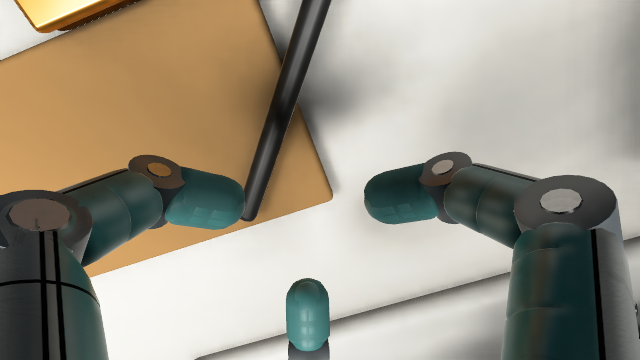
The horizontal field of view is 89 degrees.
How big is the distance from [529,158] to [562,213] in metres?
0.14

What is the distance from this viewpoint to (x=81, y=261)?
7.3cm

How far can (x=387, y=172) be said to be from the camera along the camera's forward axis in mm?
112

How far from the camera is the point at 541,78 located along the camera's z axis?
16.5 cm

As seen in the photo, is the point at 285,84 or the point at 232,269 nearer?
the point at 285,84

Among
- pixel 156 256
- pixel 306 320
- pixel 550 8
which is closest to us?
pixel 306 320

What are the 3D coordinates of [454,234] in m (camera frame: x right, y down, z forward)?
(0.086, 0.035, 0.211)

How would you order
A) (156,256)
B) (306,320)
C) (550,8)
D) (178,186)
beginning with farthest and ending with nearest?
(156,256) > (550,8) > (306,320) > (178,186)

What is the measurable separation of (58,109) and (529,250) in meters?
0.19

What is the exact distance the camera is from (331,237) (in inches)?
8.17

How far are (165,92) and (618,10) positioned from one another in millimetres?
212

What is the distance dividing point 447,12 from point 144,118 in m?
0.15

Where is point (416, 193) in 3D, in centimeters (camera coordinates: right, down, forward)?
(2.9, 0.4, 10.0)

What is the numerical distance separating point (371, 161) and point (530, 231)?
11.8 centimetres

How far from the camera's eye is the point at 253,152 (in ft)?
0.55

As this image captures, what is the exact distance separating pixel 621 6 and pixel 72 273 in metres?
0.23

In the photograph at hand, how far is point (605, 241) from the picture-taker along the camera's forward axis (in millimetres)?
59

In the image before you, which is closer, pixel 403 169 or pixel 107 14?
pixel 403 169

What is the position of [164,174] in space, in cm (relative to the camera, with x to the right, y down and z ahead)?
(-4.5, -0.2, 9.5)

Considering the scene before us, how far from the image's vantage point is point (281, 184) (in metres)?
0.18

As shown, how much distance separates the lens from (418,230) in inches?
8.18

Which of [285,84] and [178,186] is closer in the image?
[178,186]

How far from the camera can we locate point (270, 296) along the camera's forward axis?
23.0 cm
